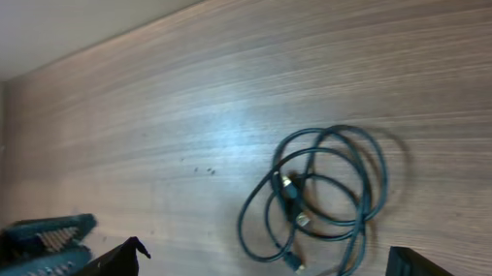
I need to move sideways to line up with the small plug at (292, 260), and the move is 31 millimeters to the right.
In camera coordinates, the small plug at (292, 260) has a depth of 390 millimeters.
